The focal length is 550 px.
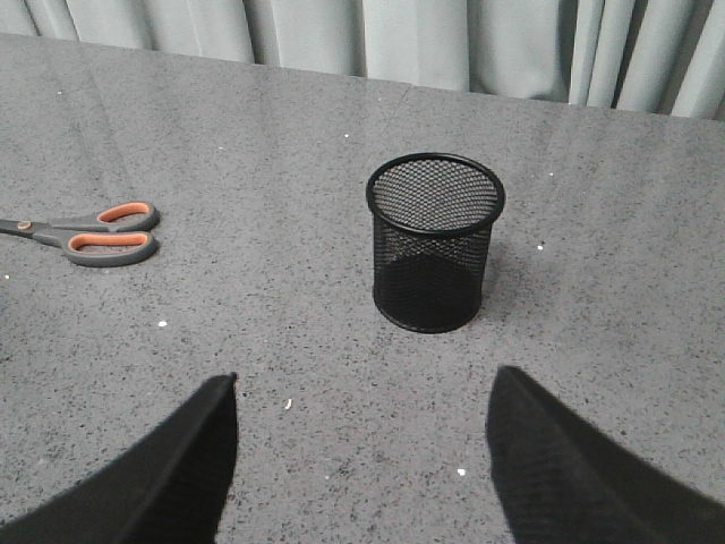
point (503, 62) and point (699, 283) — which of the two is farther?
point (503, 62)

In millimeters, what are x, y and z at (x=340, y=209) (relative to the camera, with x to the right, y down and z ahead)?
(-24, -46, 498)

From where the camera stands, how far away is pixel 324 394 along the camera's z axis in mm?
355

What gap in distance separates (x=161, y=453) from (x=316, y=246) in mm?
381

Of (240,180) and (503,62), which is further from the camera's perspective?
(503,62)

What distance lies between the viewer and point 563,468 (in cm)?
7.8

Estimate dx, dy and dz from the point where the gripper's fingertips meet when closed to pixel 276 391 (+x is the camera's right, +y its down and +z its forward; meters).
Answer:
(-0.059, 0.053, 0.240)

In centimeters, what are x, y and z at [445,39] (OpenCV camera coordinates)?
(9.0, -25.3, 64.0)

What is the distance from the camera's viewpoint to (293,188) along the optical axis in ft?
1.709

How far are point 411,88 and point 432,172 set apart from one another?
30.2 cm

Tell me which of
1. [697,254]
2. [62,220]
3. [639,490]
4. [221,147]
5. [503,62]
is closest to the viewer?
[639,490]

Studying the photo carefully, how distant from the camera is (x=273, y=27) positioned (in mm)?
727

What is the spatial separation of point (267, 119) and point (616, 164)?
1.194 ft

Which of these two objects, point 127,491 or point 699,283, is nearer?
point 127,491

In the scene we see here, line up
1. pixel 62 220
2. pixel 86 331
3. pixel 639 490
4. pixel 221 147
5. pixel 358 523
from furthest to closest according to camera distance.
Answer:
1. pixel 221 147
2. pixel 62 220
3. pixel 86 331
4. pixel 358 523
5. pixel 639 490

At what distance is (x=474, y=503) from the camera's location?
30.2 cm

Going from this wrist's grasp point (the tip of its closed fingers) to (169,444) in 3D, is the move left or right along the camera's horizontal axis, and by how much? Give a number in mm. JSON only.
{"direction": "left", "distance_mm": 30}

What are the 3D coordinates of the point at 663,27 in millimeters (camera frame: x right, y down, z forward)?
(315, -246, 594)

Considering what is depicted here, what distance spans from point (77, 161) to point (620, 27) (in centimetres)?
58.1

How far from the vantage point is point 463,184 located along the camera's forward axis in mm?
389

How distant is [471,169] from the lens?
38.1 cm

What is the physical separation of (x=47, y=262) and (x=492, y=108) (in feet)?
1.528

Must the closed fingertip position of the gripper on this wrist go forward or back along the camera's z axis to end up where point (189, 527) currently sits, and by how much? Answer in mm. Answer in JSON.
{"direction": "back", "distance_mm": 34}

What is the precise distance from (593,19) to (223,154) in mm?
415

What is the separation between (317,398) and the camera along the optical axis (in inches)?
13.90

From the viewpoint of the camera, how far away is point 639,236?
0.461 meters

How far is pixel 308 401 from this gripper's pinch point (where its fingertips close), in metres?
0.244
